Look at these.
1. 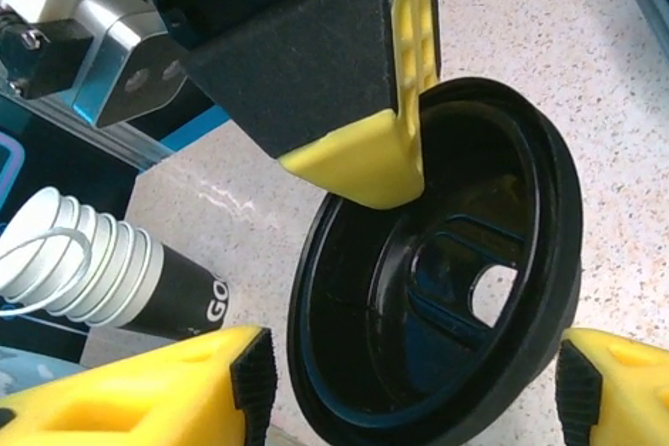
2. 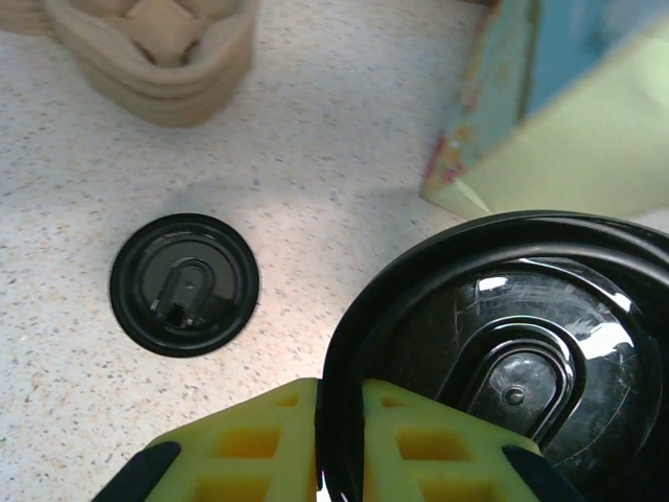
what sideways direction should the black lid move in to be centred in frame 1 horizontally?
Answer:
Left.
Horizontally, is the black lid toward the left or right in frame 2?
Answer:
Left.
